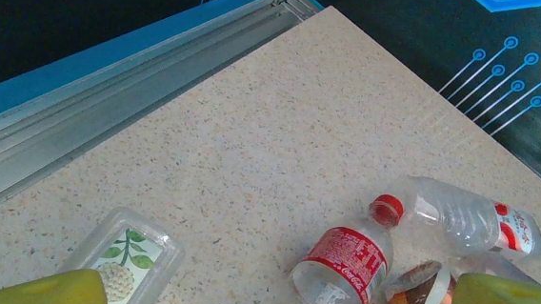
[request] In the photo, is the red-label bottle at (341, 273) right or left of the white-cap bottle at (472, 218)?
[reply] left
[request] On the screen, which way vertically is the red-label bottle at (341, 273) from the white-cap bottle at (472, 218)? Up or down?
[reply] down
